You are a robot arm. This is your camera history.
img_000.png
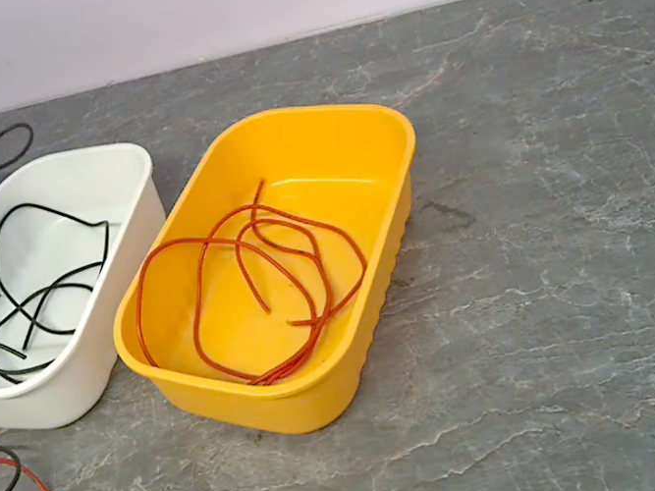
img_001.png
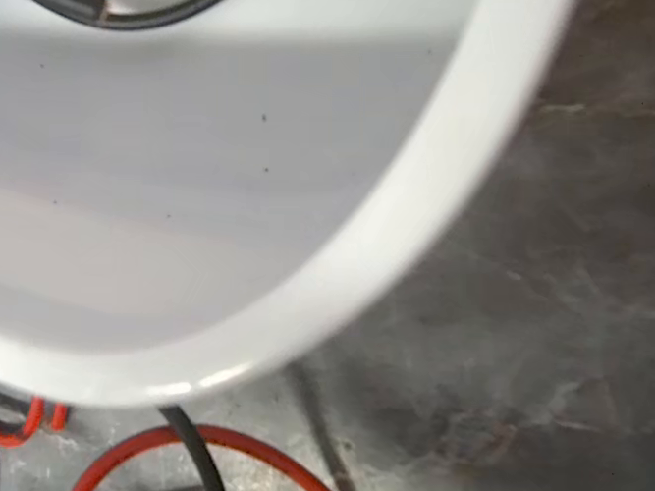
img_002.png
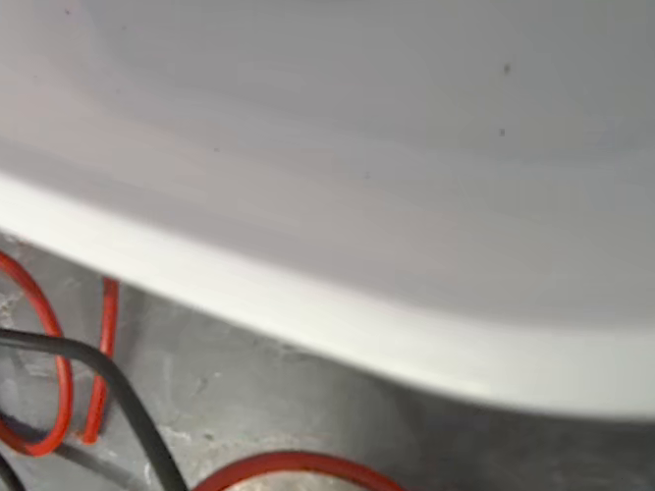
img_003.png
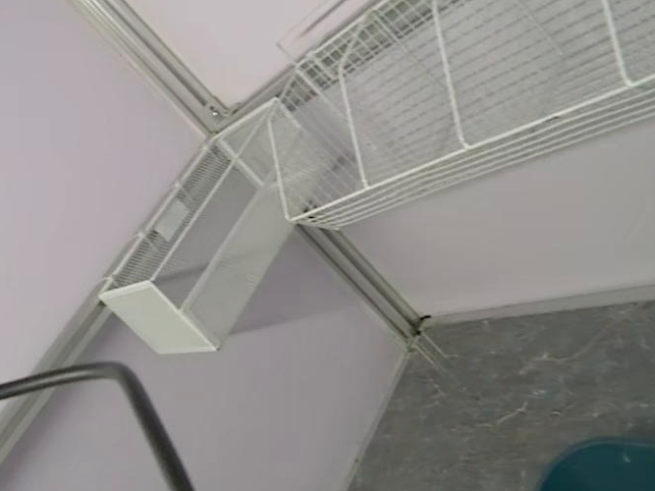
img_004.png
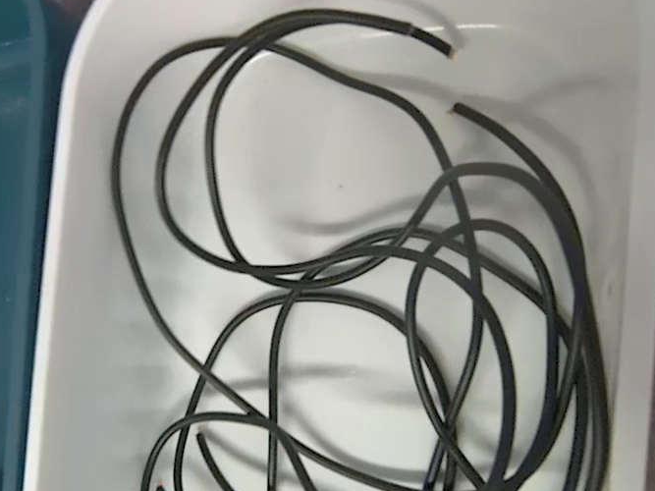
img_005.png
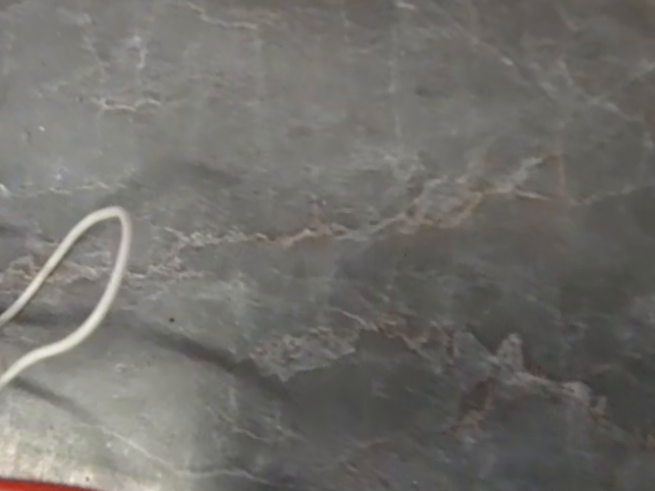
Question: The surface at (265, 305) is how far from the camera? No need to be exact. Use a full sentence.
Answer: The range from the camera to the surface at (265, 305) is 136 millimetres.

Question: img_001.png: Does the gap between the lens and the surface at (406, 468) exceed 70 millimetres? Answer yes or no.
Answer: Yes.

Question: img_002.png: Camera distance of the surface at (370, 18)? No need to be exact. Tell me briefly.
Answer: The camera depth at the surface at (370, 18) is 116 millimetres.

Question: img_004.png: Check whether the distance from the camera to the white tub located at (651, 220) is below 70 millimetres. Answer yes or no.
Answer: No.

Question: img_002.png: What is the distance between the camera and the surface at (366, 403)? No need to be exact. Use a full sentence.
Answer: The surface at (366, 403) appears at a camera distance of 122 millimetres.

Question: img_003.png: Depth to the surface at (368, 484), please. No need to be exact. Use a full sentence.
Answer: From where the picture was taken, the surface at (368, 484) is about 822 millimetres away.

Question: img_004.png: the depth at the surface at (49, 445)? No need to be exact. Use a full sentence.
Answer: The photo places the surface at (49, 445) at a depth of 197 millimetres.

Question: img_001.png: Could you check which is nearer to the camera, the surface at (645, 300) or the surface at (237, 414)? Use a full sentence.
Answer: Between the surface at (645, 300) and the surface at (237, 414), the one closer to the camera is the surface at (645, 300).

